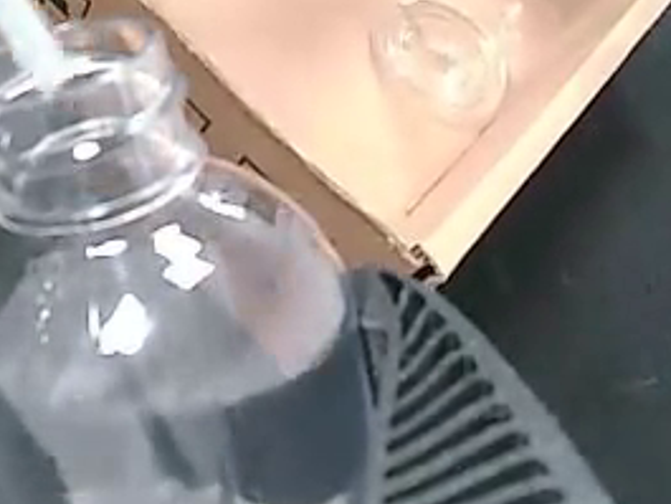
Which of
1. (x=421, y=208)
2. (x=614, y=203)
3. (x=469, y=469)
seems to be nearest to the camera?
(x=469, y=469)

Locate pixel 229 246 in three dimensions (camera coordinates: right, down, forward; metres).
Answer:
(-0.011, 0.000, 0.123)

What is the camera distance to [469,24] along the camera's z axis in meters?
0.30

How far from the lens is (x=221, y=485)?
4.72 inches

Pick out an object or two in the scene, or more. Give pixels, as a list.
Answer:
- clear open bottle (148, 327)

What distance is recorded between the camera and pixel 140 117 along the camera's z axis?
0.12 metres

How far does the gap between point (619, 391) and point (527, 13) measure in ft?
0.30

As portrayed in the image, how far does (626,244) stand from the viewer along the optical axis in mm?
298

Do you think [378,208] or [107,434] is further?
[378,208]

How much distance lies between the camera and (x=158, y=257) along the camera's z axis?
0.12 metres

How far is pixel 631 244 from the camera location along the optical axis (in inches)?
11.76

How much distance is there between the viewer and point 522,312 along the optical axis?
0.27 m

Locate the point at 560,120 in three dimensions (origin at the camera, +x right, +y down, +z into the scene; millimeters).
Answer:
(43, -25, 225)

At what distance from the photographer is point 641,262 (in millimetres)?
297

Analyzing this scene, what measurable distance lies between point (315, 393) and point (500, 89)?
7.32 inches

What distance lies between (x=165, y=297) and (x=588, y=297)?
18.2 centimetres

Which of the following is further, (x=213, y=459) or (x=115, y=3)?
(x=115, y=3)

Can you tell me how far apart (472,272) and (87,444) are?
164 millimetres
